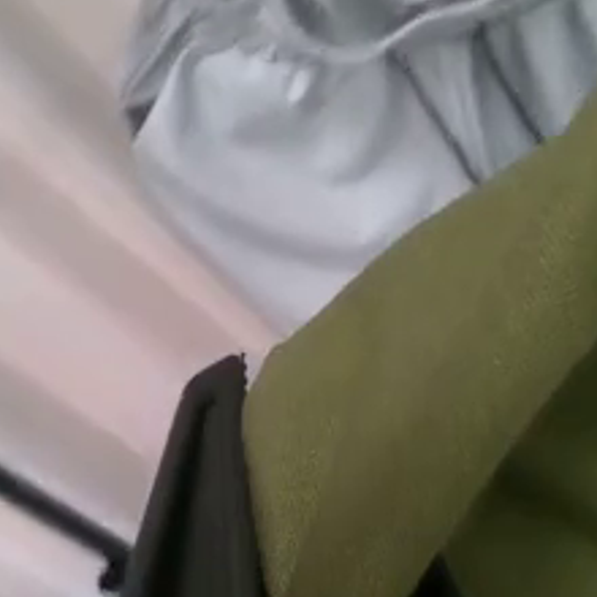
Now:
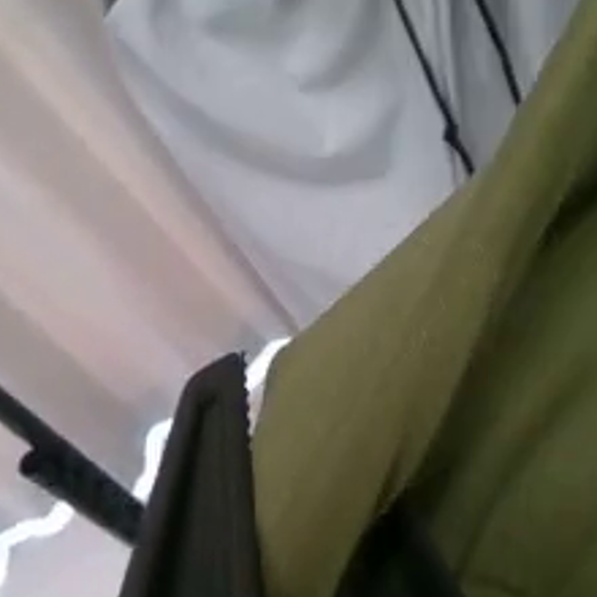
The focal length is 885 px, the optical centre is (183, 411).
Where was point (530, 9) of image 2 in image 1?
[555, 85]
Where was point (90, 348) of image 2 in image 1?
[143, 435]
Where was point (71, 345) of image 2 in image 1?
[125, 435]
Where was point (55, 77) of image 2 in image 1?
[81, 182]
